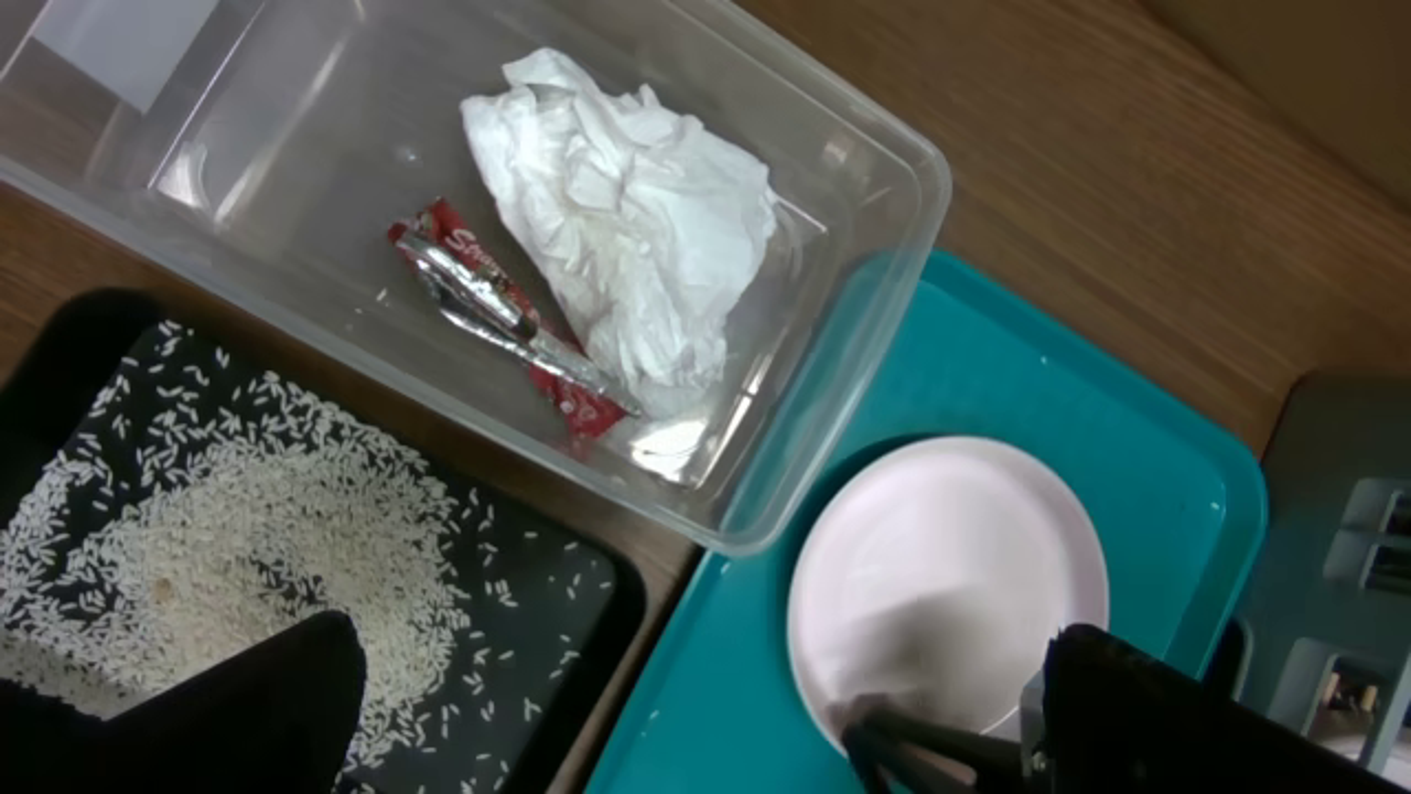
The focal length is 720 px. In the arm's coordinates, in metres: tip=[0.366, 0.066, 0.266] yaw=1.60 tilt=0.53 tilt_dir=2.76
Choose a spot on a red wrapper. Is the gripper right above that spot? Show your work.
Red wrapper: pixel (589, 411)
Going straight down, the gripper lands at: (601, 501)
Error right in the image ≈ 0.000 m
Error up in the image ≈ 0.034 m
Image right, in the arm's axes = (cos(yaw), sin(yaw)) = (cos(1.60), sin(1.60)) = (-0.029, 1.000)
Image up, in the arm's axes = (-sin(yaw), cos(yaw)) = (-1.000, -0.029)
Move = error right · image right + error up · image up = 0.000 · (-0.029, 1.000) + 0.034 · (-1.000, -0.029) = (-0.034, -0.001) m
New position = tip + move = (0.366, 0.066) + (-0.034, -0.001) = (0.332, 0.065) m
Length of the move = √((-0.034)² + (-0.001)²) = 0.034 m
Lined up (within 0.02 m)? 0.034 ≥ 0.02, so no
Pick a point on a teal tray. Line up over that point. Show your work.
Teal tray: pixel (986, 373)
Going straight down, the gripper lands at: (601, 501)
Error right in the image ≈ 0.222 m
Error up in the image ≈ 0.057 m
Image right, in the arm's axes = (cos(yaw), sin(yaw)) = (cos(1.60), sin(1.60)) = (-0.029, 1.000)
Image up, in the arm's axes = (-sin(yaw), cos(yaw)) = (-1.000, -0.029)
Move = error right · image right + error up · image up = 0.222 · (-0.029, 1.000) + 0.057 · (-1.000, -0.029) = (-0.063, 0.220) m
New position = tip + move = (0.366, 0.066) + (-0.063, 0.220) = (0.303, 0.286) m
Length of the move = √((-0.063)² + 0.220²) = 0.229 m
Lined up before moving (within 0.02 m)? 0.229 ≥ 0.02, so no
